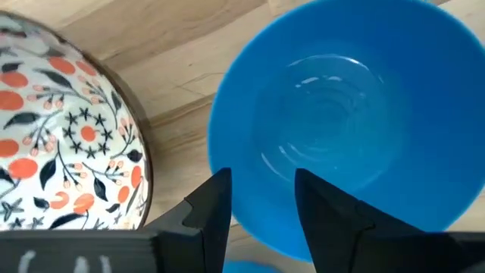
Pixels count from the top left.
Work out how far the gripper fingertips are from the blue bowl near (349, 101). Use centimetres. Leave out the unit.
7.3

How far ahead of the fingertips, along the approach axis, is the white floral-patterned mini bowl near (76, 169) in centimetres? Leave out the unit.
4.2

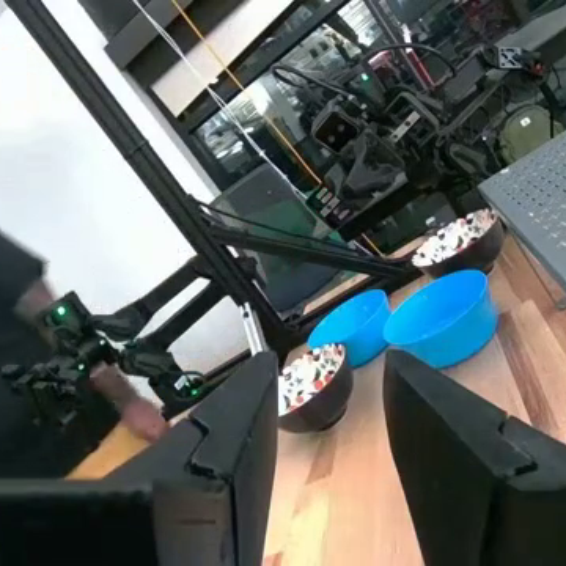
Work out how far the gripper fingertips are from the blue bowl near (464, 319). Use centimetres. Leave out the unit.
40.1

